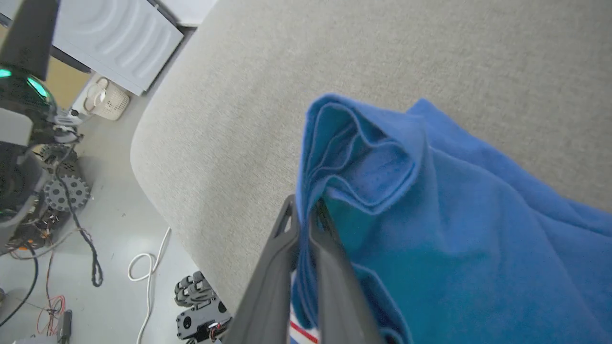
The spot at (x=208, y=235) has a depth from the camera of 26.7 centimeters.
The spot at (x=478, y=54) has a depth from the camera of 17.0 centimeters.
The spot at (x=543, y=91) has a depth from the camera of 14.1 centimeters.
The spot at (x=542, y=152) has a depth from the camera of 13.1 centimeters.
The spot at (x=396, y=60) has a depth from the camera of 20.4 centimeters.
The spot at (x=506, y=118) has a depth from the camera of 14.6 centimeters.
